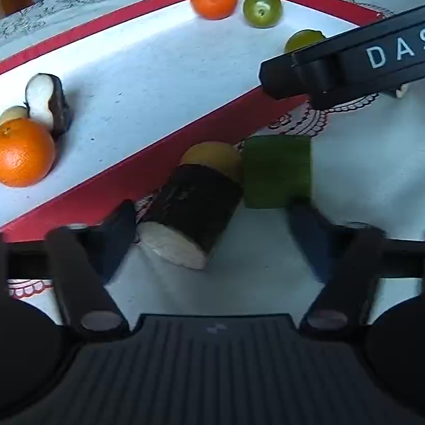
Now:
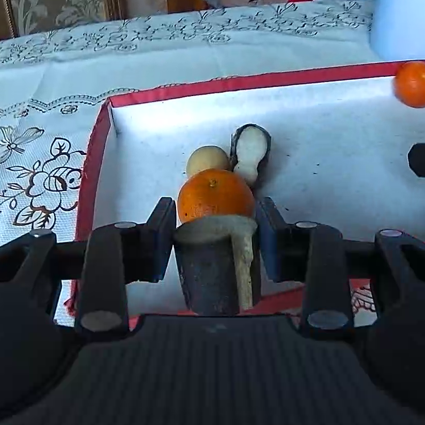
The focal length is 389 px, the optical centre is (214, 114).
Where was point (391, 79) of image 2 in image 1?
[188, 2]
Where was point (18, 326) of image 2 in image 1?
on the gripper
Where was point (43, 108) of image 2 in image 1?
out of view
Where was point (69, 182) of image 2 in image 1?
out of view
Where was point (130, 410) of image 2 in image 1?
on the gripper
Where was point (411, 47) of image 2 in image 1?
out of view
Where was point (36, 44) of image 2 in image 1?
out of view
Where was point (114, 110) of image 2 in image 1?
out of view
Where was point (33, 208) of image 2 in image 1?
out of view
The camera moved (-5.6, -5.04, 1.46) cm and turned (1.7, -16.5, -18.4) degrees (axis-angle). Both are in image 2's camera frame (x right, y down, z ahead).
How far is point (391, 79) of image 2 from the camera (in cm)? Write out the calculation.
Same point in image 1: (188, 2)
Lens distortion: too large to triangulate
Estimated depth ≈ 33.6 cm
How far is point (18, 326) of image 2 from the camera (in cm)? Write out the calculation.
Same point in image 1: it moves with the camera, so can't triangulate
Estimated depth ≈ 5.3 cm
